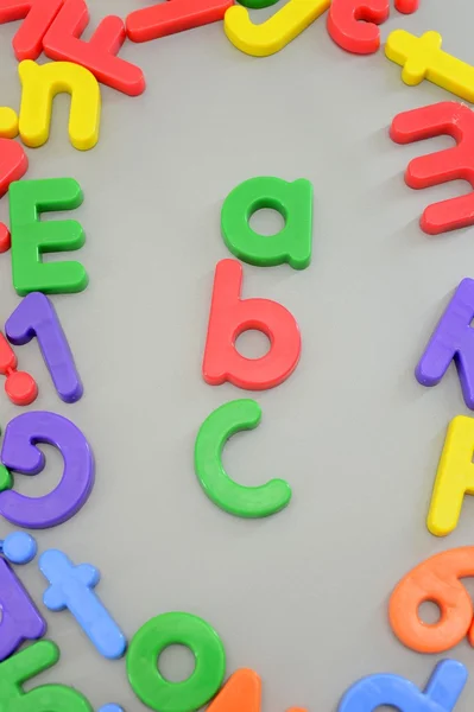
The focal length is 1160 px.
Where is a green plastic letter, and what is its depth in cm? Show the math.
Pixel: (45, 236)
Edges: (42, 180), (48, 293)
Apparent span = √((48 - 42)² + (293 - 180)²) = 113 px
Real span ≈ 3.2 cm
Distance from the camera = focal length × real span / apparent span = 1160 × 3.2 / 113 = 32.8 cm
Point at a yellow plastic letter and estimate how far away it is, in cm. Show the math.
Pixel: (46, 93)
Edges: (18, 67), (98, 137)
Apparent span = √((98 - 18)² + (137 - 67)²) = 106 px
Real span ≈ 3.2 cm
Distance from the camera = focal length × real span / apparent span = 1160 × 3.2 / 106 = 35.0 cm
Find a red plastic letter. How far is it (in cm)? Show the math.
Pixel: (240, 322)
Edges: (220, 261), (266, 387)
Apparent span = √((266 - 220)² + (387 - 261)²) = 134 px
Real span ≈ 3.7 cm
Distance from the camera = focal length × real span / apparent span = 1160 × 3.7 / 134 = 32.0 cm
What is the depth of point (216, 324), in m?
0.318
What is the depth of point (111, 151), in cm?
34.7
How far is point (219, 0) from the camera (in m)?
0.359
